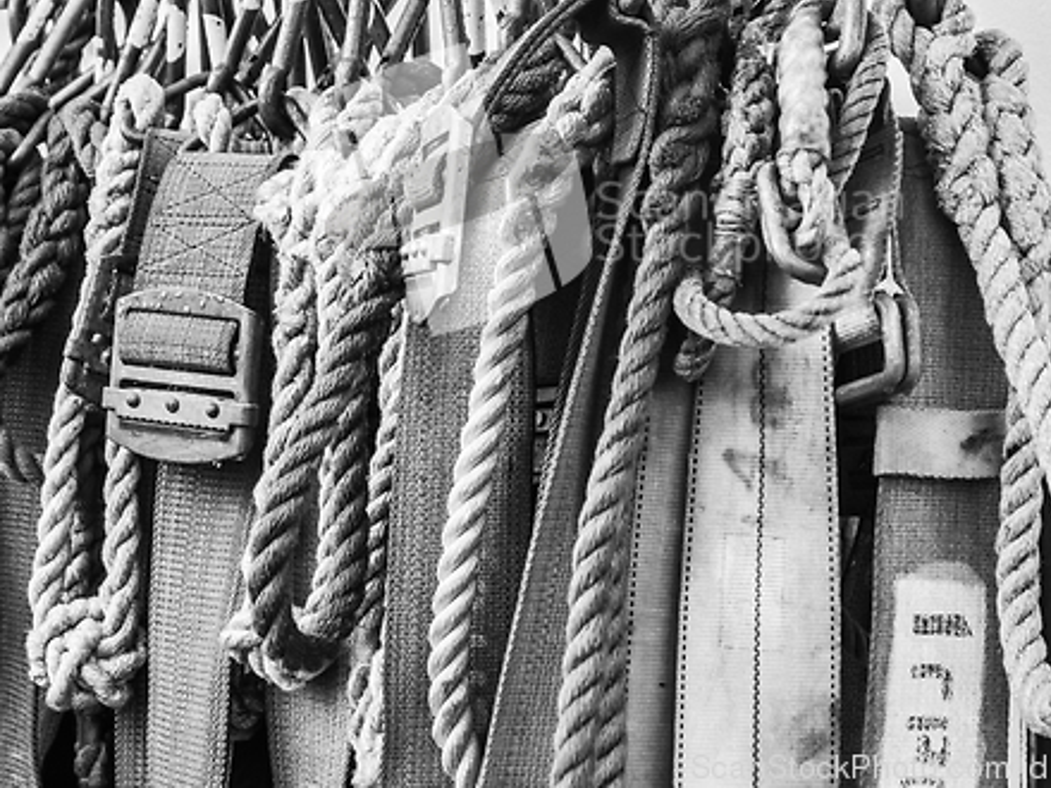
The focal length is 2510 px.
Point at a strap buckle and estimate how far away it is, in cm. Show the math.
Location: (185, 392)
Opposite edges: (182, 464), (192, 290)
Span in pixels = sqrt((192 - 182)^2 + (464 - 290)^2) = 174 px
True span: about 10.0 cm
Depth = focal length * true span / span in pixels = 2510 * 10.0 / 174 = 144.3 cm
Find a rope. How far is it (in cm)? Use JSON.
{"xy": [1021, 333], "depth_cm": 116.9}
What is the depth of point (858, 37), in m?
1.19
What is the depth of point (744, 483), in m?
1.20
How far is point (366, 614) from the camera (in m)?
1.32
